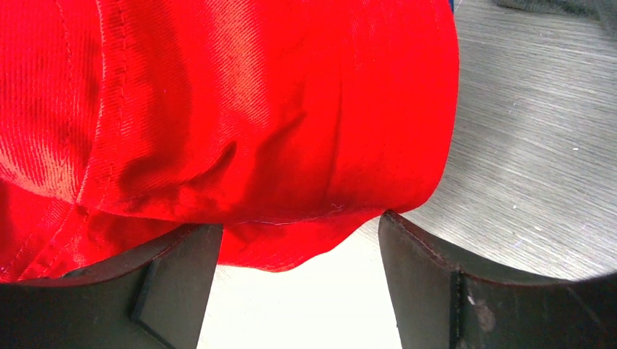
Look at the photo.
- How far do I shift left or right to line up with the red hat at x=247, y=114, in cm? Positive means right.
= -1.6
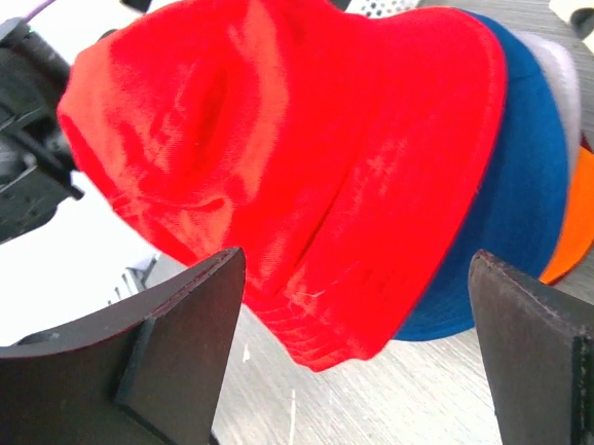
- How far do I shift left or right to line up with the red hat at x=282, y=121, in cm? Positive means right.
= -2.7
